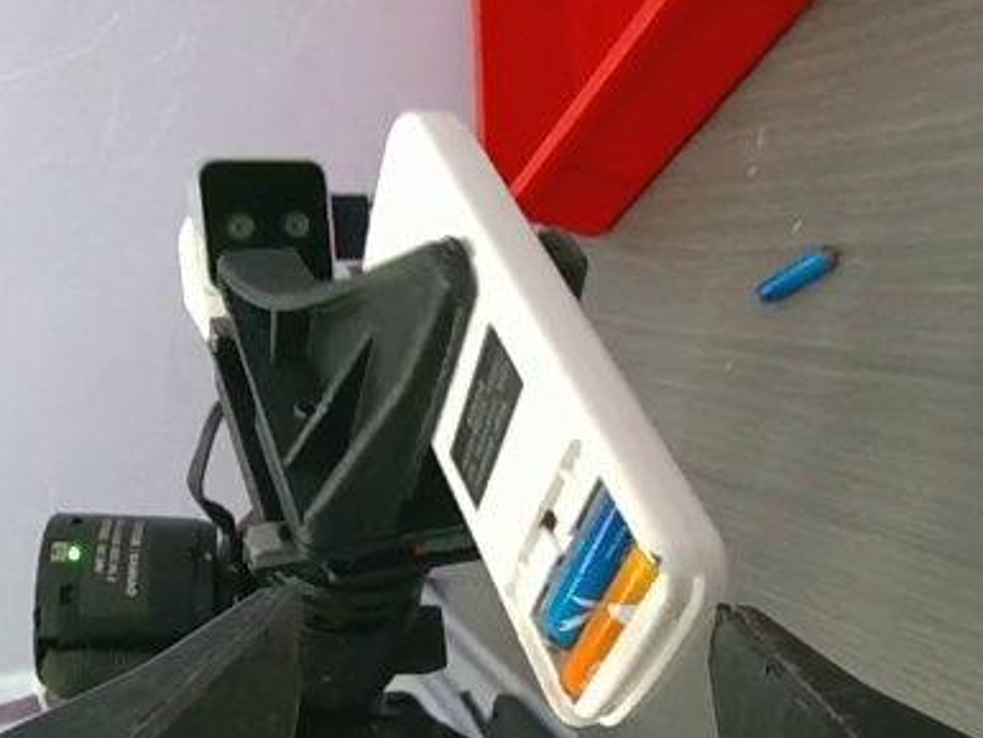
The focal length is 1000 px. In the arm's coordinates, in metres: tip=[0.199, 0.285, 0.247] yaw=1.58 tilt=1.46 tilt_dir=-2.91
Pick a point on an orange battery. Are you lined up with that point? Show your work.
Orange battery: pixel (639, 570)
Where the gripper would land if lowered straight down: (650, 645)
Gap right in the image ≈ 0.004 m
Gap up in the image ≈ 0.010 m
Image right, in the arm's axes = (cos(yaw), sin(yaw)) = (cos(1.58), sin(1.58)) = (-0.009, 1.000)
Image up, in the arm's axes = (-sin(yaw), cos(yaw)) = (-1.000, -0.009)
Move = gap right · image right + gap up · image up = 0.004 · (-0.009, 1.000) + 0.010 · (-1.000, -0.009) = (-0.010, 0.004) m
New position = tip + move = (0.199, 0.285) + (-0.010, 0.004) = (0.189, 0.289) m
Length of the move = √((-0.010)² + 0.004²) = 0.011 m
Lined up (within 0.02 m)? 0.011 < 0.02, so yes
